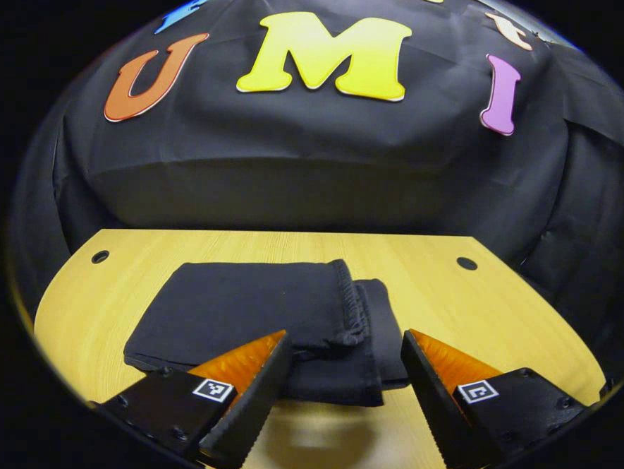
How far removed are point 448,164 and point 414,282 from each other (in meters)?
0.336

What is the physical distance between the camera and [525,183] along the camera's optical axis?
0.463 meters

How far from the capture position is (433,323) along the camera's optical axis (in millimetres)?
268

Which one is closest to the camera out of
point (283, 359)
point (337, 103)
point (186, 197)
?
point (283, 359)

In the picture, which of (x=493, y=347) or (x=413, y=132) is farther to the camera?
(x=413, y=132)

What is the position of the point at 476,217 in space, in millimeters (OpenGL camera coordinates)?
(478, 67, -532)

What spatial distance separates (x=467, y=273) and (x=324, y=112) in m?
0.482

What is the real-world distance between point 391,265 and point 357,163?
246mm

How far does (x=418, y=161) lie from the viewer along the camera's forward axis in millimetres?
441

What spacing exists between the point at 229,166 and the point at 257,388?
1.496ft

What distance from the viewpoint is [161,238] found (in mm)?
449

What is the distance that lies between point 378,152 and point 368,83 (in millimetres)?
177

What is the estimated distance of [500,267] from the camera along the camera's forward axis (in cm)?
41.6

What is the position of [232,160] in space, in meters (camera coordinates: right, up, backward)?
(-0.171, 0.173, -0.430)

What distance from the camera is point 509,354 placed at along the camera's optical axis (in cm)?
18.8

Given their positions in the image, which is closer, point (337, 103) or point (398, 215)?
point (337, 103)

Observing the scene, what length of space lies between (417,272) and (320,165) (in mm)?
310

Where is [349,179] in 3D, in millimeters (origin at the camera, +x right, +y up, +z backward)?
(76, 132, -461)

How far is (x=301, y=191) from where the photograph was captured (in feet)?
1.561

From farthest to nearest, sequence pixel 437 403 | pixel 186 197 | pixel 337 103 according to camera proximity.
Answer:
1. pixel 186 197
2. pixel 337 103
3. pixel 437 403

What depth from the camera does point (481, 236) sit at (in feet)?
1.872

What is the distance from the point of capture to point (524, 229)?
1.836 feet

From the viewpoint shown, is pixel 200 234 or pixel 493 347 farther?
pixel 200 234
